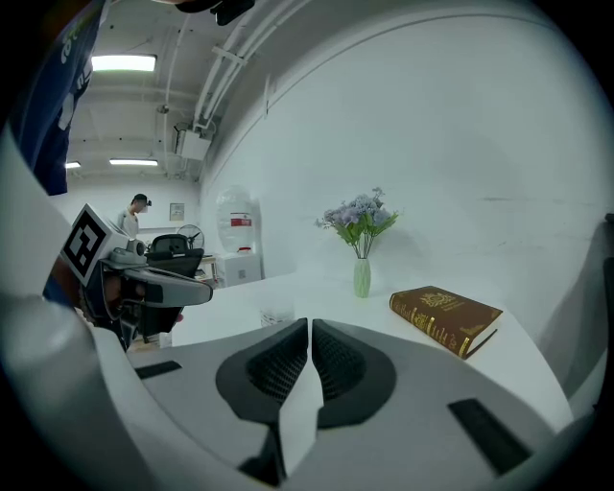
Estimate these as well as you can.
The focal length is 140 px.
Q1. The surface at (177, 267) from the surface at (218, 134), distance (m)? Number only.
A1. 3.084

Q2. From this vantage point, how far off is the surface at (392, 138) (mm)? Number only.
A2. 439

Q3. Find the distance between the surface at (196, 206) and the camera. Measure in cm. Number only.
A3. 410.6

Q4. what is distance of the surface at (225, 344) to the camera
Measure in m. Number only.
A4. 0.059

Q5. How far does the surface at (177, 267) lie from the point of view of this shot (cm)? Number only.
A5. 91.0

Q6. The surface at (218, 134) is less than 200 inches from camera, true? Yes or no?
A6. yes

